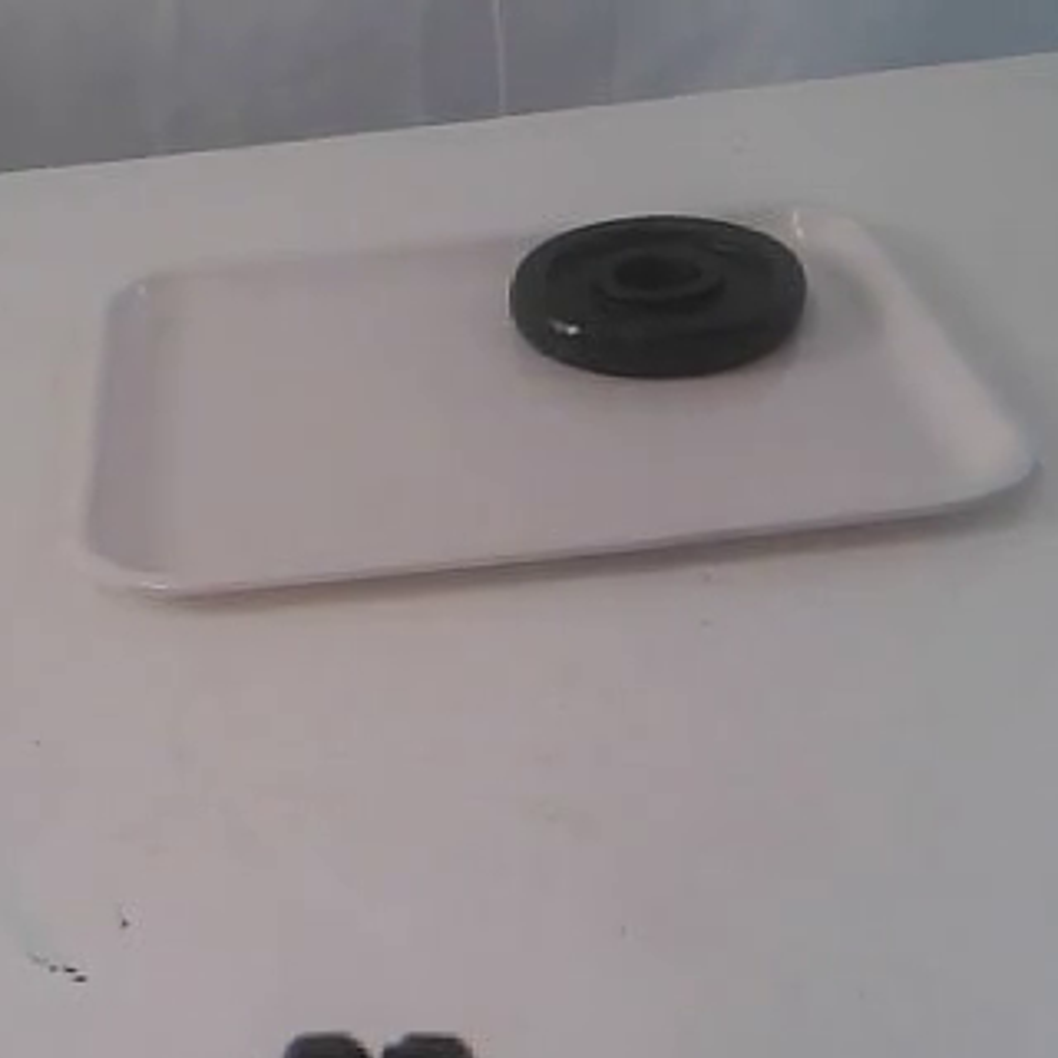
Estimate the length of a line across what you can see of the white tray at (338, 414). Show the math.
Physical size ≈ 25.7 cm
Edge pixels: (96, 441), (961, 354)
Size in pixels = sqrt((961 - 96)^2 + (441 - 354)^2) = 869 px
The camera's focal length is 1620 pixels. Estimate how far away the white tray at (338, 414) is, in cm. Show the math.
Distance from the camera = focal length * physical size / size in pixels = 1620 * 25.7 / 869 = 47.9 cm
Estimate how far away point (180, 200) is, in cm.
64.2
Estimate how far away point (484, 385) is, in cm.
49.9
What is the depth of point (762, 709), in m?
0.378
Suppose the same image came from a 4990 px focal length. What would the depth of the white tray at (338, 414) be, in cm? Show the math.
Distance from the camera = focal length * physical size / size in pixels = 4990 * 25.7 / 869 = 147.6 cm
